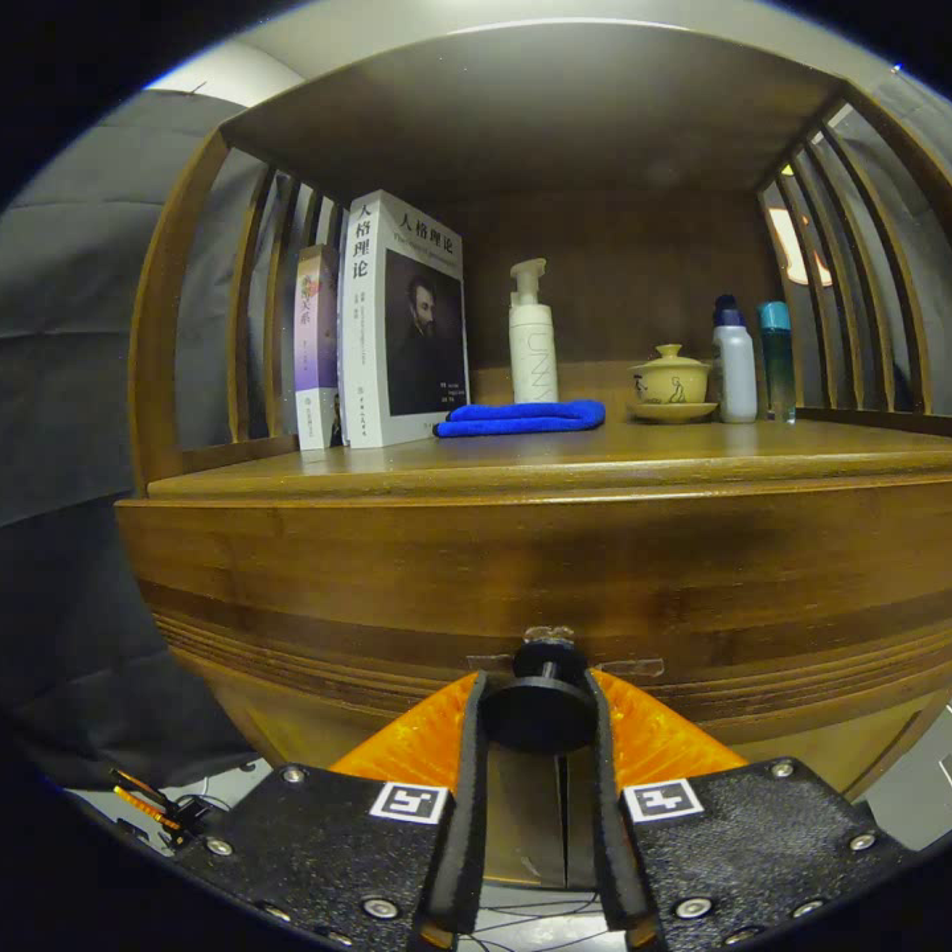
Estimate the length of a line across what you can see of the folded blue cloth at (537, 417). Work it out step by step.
Actual span ≈ 14.7 cm
Endpoints: (441, 422), (604, 415)
Span in the image = √((604 − 441)² + (422 − 415)²) = 163 px
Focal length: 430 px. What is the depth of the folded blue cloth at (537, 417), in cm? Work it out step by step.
Depth = focal length × actual span ÷ span in the image = 430 × 14.7 ÷ 163 = 38.8 cm
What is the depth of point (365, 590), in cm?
17.8
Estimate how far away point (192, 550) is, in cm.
19.5
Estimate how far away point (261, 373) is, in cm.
33.6
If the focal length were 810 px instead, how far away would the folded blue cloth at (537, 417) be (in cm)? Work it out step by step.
Depth = focal length × actual span ÷ span in the image = 810 × 14.7 ÷ 163 = 73.0 cm
